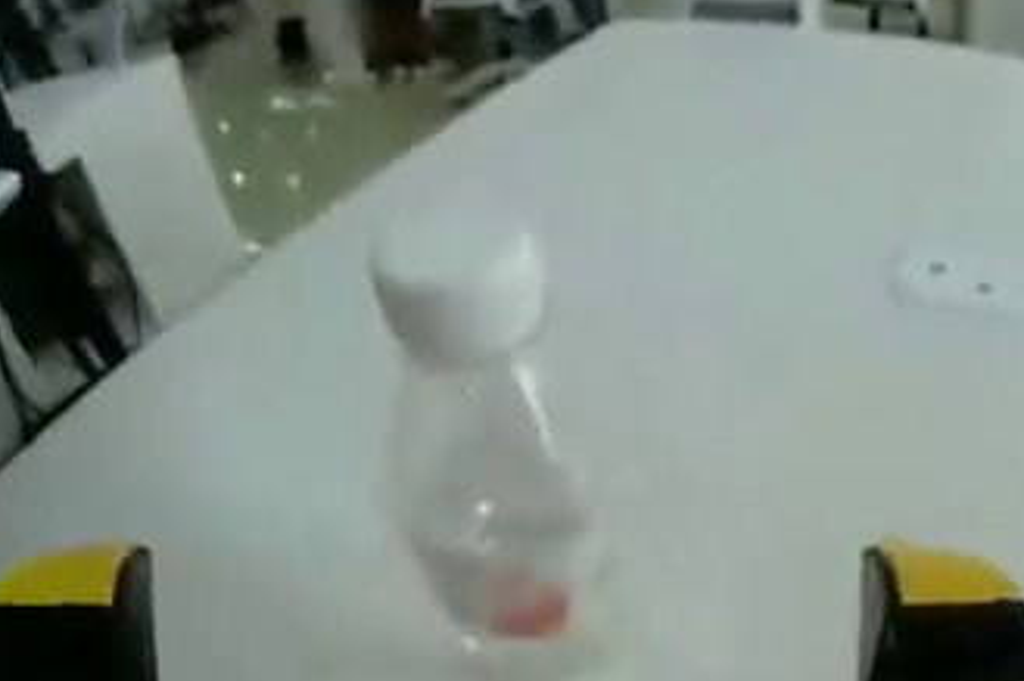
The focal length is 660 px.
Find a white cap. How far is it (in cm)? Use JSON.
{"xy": [462, 281], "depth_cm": 11.6}
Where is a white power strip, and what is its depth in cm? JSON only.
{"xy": [938, 281], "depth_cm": 34.5}
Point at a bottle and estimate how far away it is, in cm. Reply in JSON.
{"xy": [480, 492], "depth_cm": 14.0}
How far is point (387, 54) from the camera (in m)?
3.581
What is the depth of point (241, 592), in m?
0.256
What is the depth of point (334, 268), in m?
0.483
